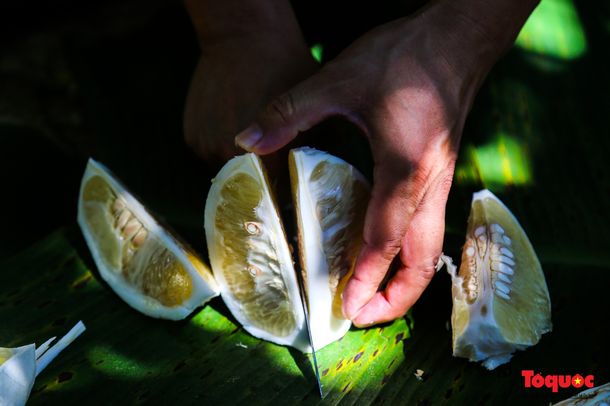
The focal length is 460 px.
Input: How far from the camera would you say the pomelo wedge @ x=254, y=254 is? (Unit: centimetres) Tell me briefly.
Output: The distance from the camera to the pomelo wedge @ x=254, y=254 is 26.4 centimetres.
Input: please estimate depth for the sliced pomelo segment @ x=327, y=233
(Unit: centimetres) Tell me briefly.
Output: The sliced pomelo segment @ x=327, y=233 lies at roughly 25.1 centimetres from the camera.
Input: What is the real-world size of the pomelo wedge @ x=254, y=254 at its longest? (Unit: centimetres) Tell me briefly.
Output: Physically, the pomelo wedge @ x=254, y=254 is about 10.8 centimetres in length.
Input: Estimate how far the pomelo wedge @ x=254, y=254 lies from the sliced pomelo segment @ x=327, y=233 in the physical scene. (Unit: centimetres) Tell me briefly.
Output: The straight-line distance between the sliced pomelo segment @ x=327, y=233 and the pomelo wedge @ x=254, y=254 is 4.4 centimetres.
